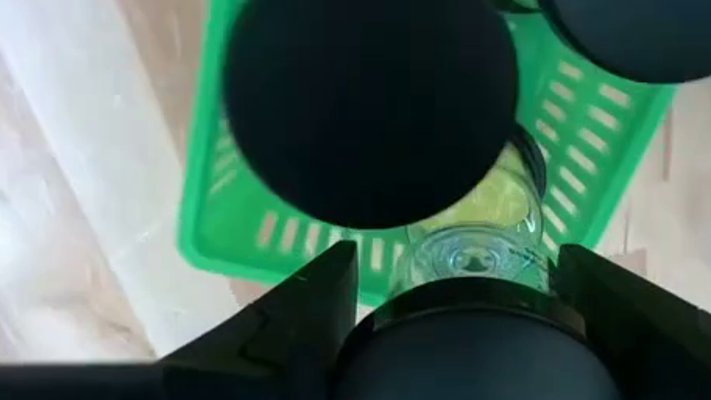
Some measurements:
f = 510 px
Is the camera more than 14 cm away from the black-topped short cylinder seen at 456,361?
Nope.

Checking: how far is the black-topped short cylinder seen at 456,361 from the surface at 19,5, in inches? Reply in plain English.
The estimated distance from the surface at 19,5 to the black-topped short cylinder seen at 456,361 is 7.2 in.

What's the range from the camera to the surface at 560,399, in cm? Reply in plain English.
From where the picture was taken, the surface at 560,399 is about 6.5 cm away.

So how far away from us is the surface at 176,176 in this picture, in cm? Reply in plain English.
The camera sees the surface at 176,176 at a depth of 19.9 cm.

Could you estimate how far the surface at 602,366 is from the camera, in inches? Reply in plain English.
From the lens, the surface at 602,366 is about 2.7 in away.

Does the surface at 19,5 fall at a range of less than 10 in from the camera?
Yep.

